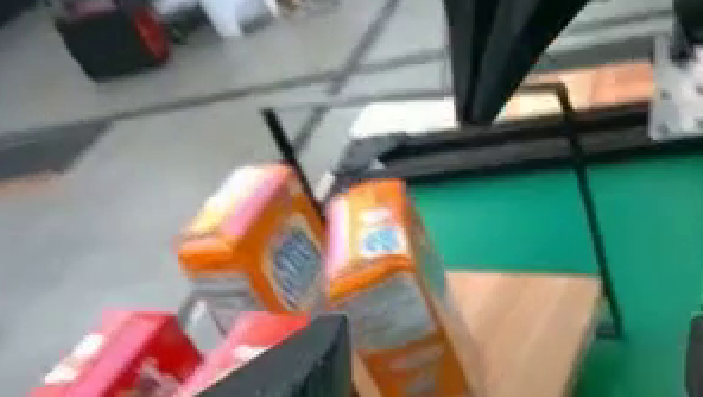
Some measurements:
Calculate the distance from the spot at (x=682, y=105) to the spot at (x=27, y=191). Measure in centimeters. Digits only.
329.5
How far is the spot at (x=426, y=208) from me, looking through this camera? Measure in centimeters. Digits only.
66.5
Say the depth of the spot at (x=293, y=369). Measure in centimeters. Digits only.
8.7
